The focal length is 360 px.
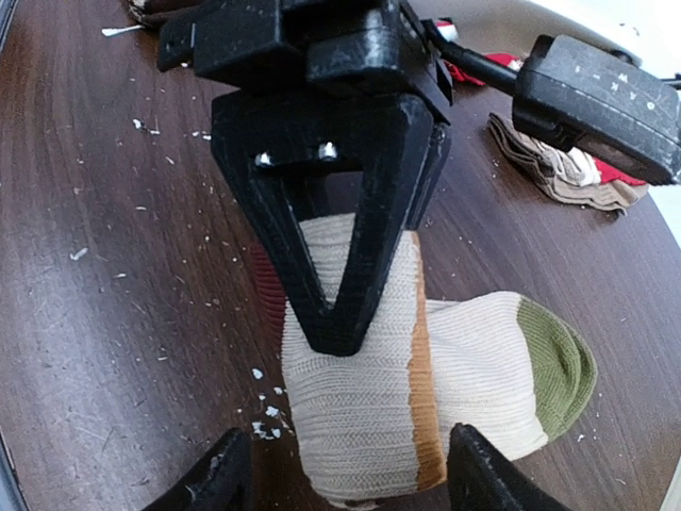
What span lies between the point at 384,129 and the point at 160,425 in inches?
4.62

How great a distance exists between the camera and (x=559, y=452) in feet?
0.508

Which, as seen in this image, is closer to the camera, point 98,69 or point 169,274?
point 169,274

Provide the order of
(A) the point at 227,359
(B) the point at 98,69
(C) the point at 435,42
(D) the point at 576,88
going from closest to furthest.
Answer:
(D) the point at 576,88, (C) the point at 435,42, (A) the point at 227,359, (B) the point at 98,69

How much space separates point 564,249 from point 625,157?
190 millimetres

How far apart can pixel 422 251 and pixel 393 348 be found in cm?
8.6

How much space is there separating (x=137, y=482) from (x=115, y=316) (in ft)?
0.199

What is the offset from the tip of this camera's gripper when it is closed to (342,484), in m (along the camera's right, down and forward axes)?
(-0.003, 0.015, 0.001)

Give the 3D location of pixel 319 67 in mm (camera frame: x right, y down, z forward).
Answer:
(-5, -38, 68)

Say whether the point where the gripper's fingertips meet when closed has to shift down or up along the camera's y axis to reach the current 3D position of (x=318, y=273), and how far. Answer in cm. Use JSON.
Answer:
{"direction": "up", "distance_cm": 4.9}

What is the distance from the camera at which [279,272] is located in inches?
4.22

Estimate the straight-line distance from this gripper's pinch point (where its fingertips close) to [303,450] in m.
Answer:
0.021

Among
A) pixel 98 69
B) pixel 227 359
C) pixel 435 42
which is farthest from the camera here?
pixel 98 69

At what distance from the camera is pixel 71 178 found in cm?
12.9

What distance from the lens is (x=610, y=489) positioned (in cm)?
15.5

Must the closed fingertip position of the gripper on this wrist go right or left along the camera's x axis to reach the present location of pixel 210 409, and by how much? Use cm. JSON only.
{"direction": "left", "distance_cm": 4.9}

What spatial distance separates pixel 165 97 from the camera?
0.167 metres

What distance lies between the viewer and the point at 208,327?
12.6 centimetres

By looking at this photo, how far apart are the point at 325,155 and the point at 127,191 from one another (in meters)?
0.101

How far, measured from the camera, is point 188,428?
0.352ft

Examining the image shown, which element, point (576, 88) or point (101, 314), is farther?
point (101, 314)

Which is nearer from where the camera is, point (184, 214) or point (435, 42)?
point (435, 42)

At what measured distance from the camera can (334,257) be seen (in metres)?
0.106

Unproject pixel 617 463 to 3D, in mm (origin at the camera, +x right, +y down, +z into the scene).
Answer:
(183, 141, 166)

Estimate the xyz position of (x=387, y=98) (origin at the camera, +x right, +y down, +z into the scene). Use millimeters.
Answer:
(10, -37, 81)

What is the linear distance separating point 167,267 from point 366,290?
0.267 ft

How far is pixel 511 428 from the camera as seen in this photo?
129 mm
